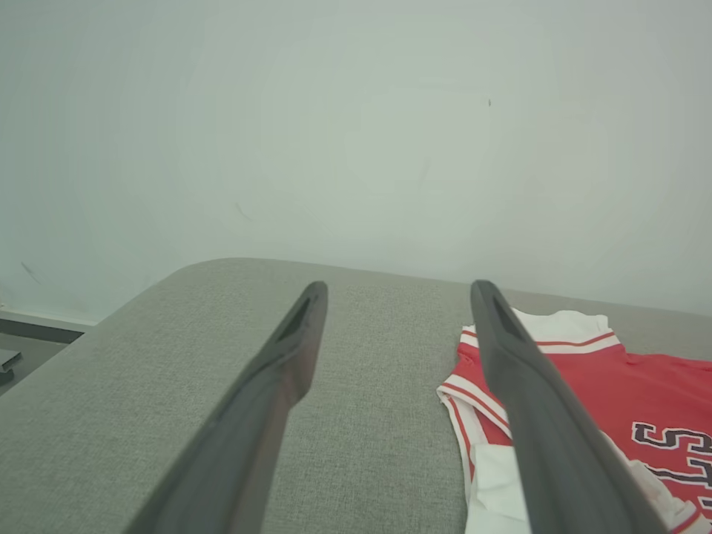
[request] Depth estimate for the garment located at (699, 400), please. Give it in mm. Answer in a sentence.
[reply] In camera coordinates, the garment located at (699, 400) has a depth of 275 mm.
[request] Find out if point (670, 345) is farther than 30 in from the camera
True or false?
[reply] false
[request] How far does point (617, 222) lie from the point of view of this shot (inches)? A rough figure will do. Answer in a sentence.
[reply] The distance between the lens and point (617, 222) is 23 in.
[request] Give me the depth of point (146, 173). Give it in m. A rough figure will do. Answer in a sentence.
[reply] Point (146, 173) is at a depth of 0.68 m.
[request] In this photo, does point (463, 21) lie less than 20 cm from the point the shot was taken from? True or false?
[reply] false
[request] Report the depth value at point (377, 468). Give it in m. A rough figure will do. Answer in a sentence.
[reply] Seen from the camera, point (377, 468) lies at a depth of 0.23 m.
